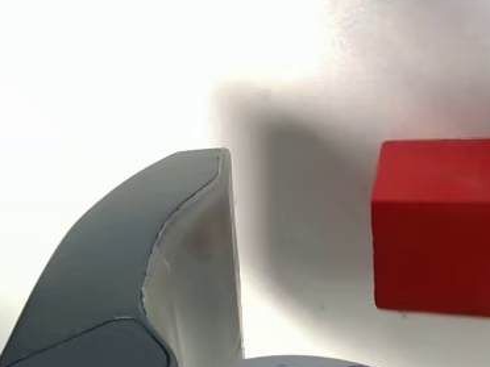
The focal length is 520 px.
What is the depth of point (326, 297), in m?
0.22
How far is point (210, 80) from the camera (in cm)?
18.5
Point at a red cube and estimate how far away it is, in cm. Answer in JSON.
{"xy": [449, 204], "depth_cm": 13.3}
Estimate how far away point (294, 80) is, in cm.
17.5
